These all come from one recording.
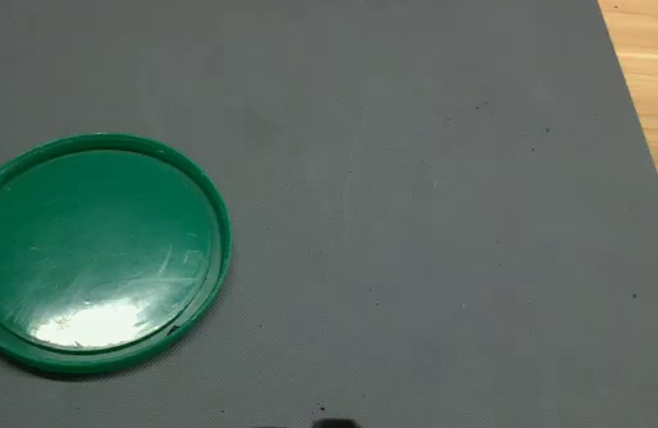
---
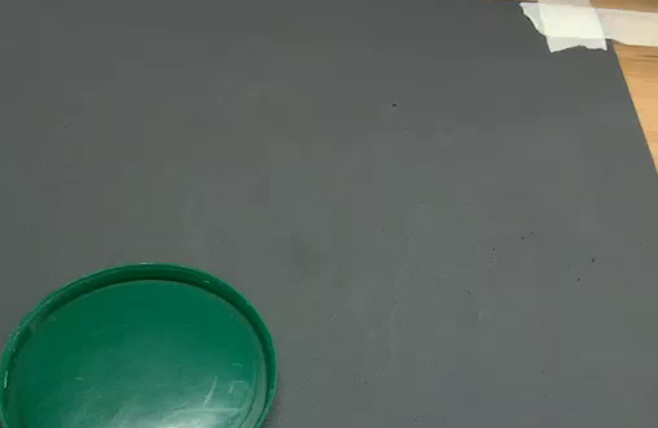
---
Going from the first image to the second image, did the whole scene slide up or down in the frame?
down

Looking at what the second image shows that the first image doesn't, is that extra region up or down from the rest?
up

